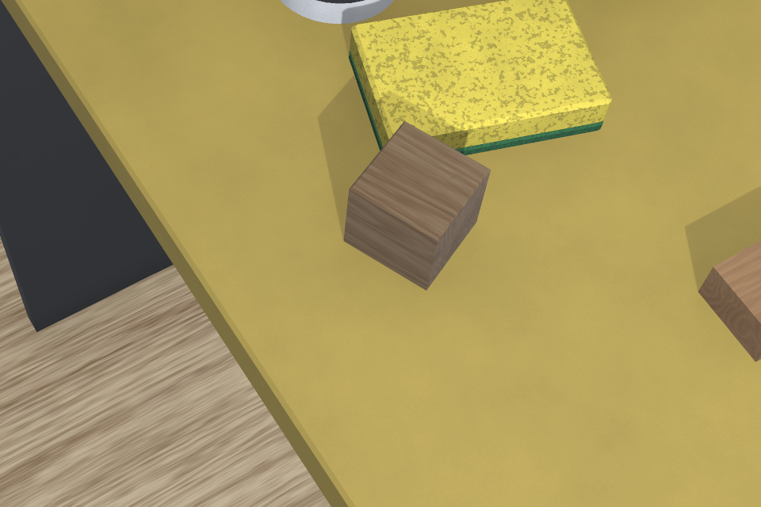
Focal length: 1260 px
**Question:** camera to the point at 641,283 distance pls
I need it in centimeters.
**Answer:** 56.4

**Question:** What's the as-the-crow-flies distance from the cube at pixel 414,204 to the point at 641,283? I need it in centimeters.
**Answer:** 11.6

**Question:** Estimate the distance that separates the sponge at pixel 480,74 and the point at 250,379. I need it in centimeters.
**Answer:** 17.7

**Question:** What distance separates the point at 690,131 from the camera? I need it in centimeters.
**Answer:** 61.0

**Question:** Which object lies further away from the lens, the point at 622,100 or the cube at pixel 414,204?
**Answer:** point at 622,100

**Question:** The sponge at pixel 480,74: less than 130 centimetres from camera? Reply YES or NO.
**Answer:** YES

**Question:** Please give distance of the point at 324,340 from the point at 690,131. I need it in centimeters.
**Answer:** 21.3

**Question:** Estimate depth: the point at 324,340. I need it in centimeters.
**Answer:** 53.7

